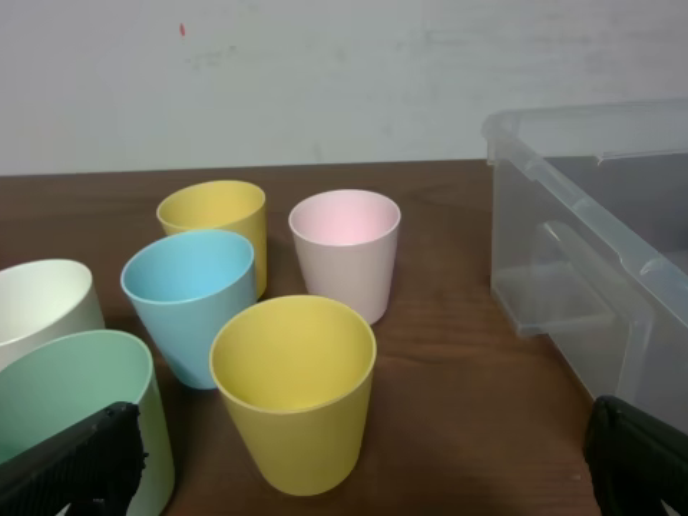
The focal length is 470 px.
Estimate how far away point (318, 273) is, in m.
0.32
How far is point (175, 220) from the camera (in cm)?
34.8
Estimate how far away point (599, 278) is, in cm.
22.9
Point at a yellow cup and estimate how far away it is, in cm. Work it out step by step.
Location: (295, 346)
Edge pixels: (265, 302), (349, 470)
Apparent span = sqrt((349 - 265)^2 + (470 - 302)^2) = 188 px
Physical span ≈ 9.6 cm
Depth = focal length * physical span / apparent span = 470 * 9.6 / 188 = 24.0 cm
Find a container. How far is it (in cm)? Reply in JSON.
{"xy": [687, 320], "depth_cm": 15.4}
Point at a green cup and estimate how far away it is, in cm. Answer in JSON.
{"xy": [88, 371], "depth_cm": 23.3}
